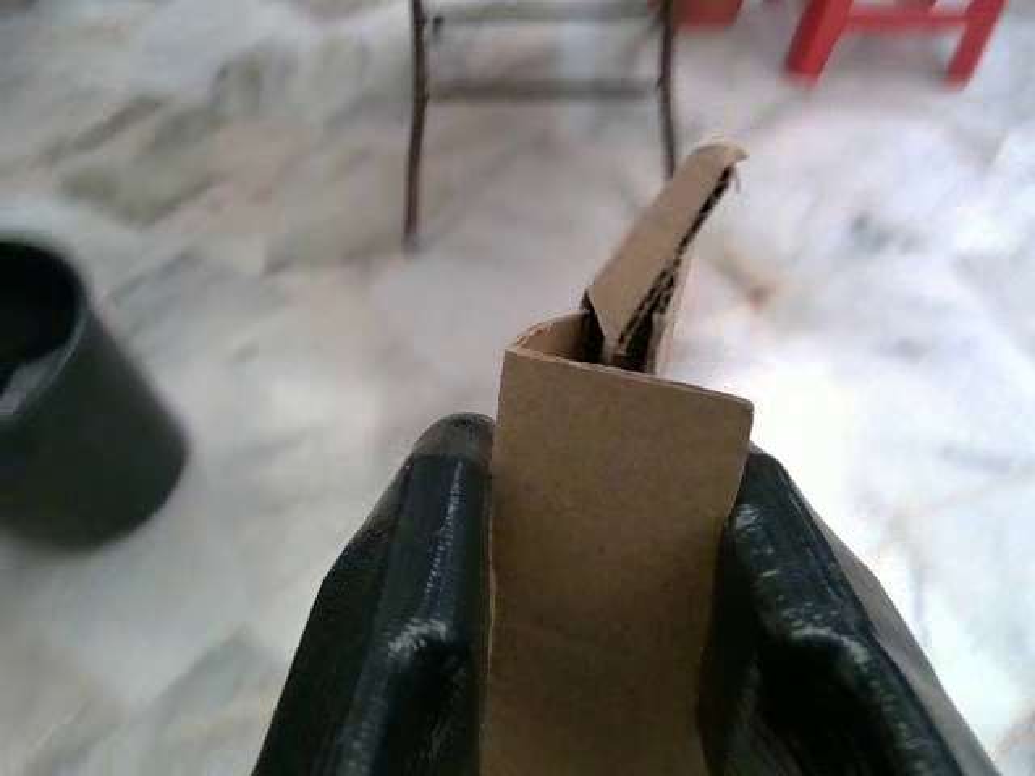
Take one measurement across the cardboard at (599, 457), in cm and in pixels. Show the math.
True size ≈ 2.7 cm
Opposite edges: (494, 454), (743, 462)
Size in pixels = √((743 - 494)² + (462 - 454)²) = 249 px
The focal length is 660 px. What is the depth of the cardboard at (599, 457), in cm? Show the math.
Distance from the camera = focal length × true size / size in pixels = 660 × 2.7 / 249 = 7.2 cm
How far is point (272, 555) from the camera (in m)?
0.812
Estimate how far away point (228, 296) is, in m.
0.994
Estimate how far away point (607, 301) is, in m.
0.087
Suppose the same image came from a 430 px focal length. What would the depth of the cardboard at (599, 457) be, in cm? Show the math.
Distance from the camera = focal length × true size / size in pixels = 430 × 2.7 / 249 = 4.7 cm
